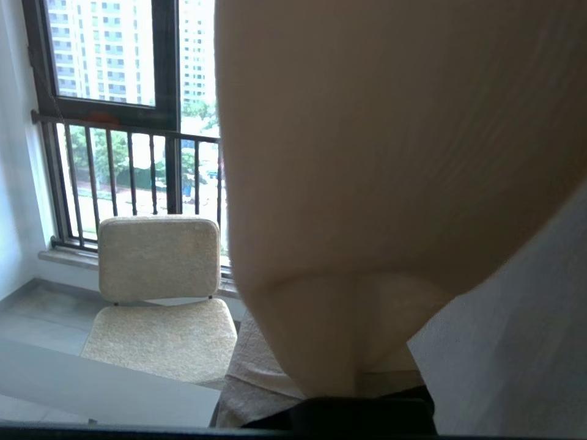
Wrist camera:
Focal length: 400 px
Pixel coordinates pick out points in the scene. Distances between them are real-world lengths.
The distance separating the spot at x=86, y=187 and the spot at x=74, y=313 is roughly 0.688 m.
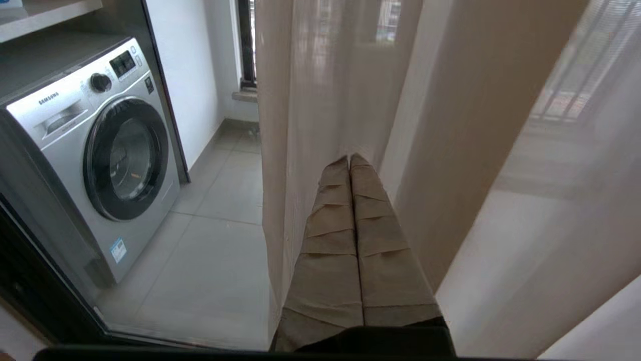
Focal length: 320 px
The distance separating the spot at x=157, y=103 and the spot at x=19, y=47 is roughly 0.417 m.
